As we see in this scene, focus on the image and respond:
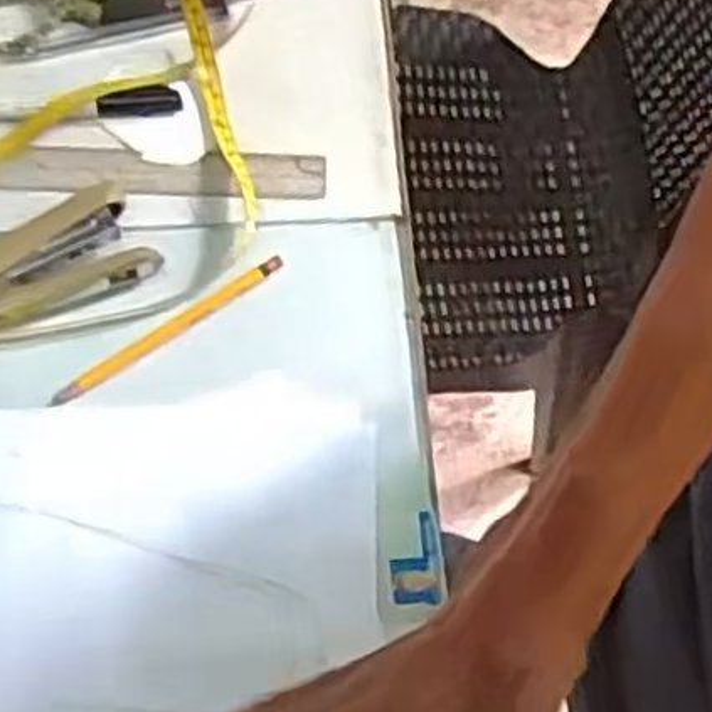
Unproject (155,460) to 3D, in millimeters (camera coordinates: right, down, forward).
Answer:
(-108, 57, 601)

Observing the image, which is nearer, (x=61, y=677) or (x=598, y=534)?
(x=598, y=534)

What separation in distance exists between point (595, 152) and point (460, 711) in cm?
82.6

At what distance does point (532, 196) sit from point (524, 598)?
765mm

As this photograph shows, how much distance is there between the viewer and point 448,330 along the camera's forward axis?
0.97 m

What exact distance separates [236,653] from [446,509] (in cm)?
80.4

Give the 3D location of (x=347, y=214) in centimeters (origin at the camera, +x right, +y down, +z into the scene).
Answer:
(-0.5, -8.1, 66.6)

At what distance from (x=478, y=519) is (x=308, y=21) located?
0.78 m

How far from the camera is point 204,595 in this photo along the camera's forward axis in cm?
57.9

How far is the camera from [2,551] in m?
0.58

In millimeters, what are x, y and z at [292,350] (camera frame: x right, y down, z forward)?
(-36, -2, 632)

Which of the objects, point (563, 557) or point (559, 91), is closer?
point (563, 557)

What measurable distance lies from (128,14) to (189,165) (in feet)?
0.33

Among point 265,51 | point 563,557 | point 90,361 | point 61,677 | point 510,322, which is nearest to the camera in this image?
point 563,557

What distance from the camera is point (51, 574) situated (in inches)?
22.59

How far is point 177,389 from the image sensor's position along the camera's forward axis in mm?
615

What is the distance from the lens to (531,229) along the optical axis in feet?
3.34

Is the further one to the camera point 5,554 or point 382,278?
point 382,278

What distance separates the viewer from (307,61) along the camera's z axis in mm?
694

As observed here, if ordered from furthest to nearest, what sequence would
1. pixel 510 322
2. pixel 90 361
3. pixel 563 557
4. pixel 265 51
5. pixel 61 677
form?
pixel 510 322 → pixel 265 51 → pixel 90 361 → pixel 61 677 → pixel 563 557

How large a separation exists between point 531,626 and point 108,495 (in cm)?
34.1

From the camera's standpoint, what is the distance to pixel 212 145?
2.192ft

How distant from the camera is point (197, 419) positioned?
0.61 m
